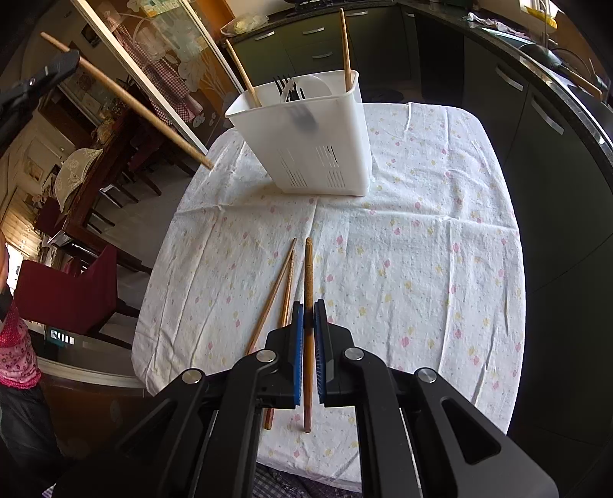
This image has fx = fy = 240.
Distance from camera to the spot at pixel x=311, y=173: does it exceed 0.5 m?
Options: No | Yes
Answer: No
Please tell me the depth of the spot at pixel x=349, y=325 as seen from the camera.
Options: 0.25 m | 0.15 m | 0.41 m | 0.09 m
Answer: 0.25 m
what is distance of the spot at pixel x=346, y=112 to the camera
Options: 0.84 m | 0.18 m | 0.39 m | 0.09 m
Answer: 0.18 m
Is the distance from the camera to the spot at pixel x=121, y=227 greater than the distance to the spot at pixel x=388, y=239?
Options: No | Yes
Answer: Yes
Checking: how far is the spot at pixel x=428, y=177 from my camera right now?
Options: 0.54 m | 0.15 m | 1.00 m | 0.29 m
Answer: 0.29 m
What's the camera depth reading for the spot at pixel x=265, y=151?
Options: 0.17 m | 0.07 m | 0.11 m | 0.27 m
Answer: 0.27 m
If you measured straight from the spot at pixel x=311, y=173 to the spot at pixel x=121, y=227 with a ruler, what would you get?
Options: 2.67 m | 4.82 m
Answer: 2.67 m
How far apart are the spot at pixel x=388, y=239 and the spot at pixel x=428, y=177 in real space, point to point?
Options: 0.03 m | 0.05 m | 0.12 m | 0.07 m
Answer: 0.12 m
